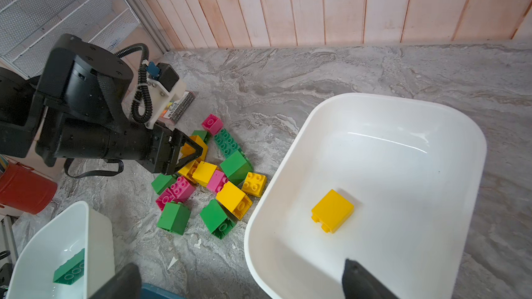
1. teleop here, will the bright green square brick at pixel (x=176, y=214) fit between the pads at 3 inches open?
yes
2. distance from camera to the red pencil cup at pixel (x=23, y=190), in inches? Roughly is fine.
Depth: 21 inches.
